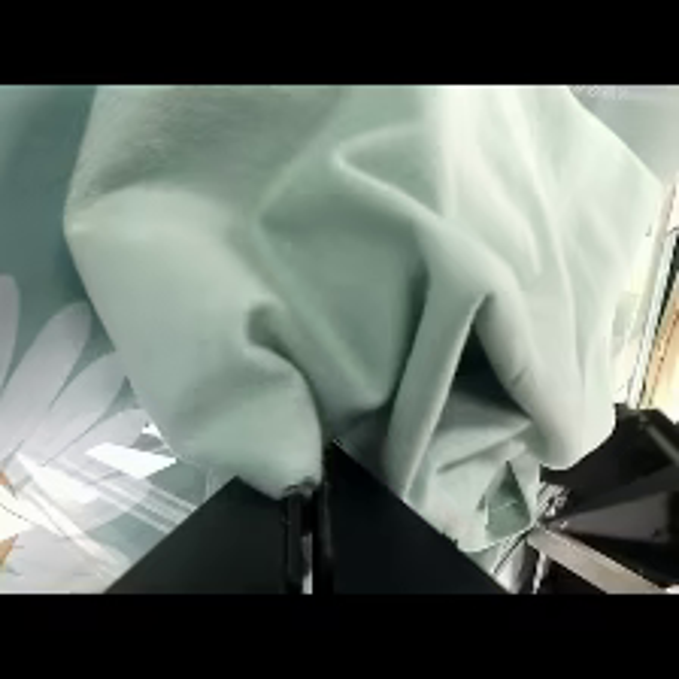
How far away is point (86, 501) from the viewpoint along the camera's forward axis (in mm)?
197

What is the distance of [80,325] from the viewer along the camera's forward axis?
183 mm

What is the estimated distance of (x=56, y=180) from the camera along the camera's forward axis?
0.168m

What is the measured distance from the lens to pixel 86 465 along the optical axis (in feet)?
0.636

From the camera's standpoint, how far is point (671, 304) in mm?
865

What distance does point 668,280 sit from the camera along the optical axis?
83.1 centimetres

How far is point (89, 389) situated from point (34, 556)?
4.5 centimetres

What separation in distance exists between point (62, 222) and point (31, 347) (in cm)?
3.0

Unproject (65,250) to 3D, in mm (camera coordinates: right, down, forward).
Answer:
(-60, -24, 175)

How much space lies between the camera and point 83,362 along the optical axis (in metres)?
0.186

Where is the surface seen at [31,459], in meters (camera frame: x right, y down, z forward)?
(-0.070, 0.027, 0.179)

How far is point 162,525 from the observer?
223 mm

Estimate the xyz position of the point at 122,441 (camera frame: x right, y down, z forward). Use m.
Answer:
(-0.054, 0.025, 0.203)

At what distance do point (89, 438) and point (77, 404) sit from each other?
0.011 metres

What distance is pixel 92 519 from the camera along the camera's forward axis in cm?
20.0
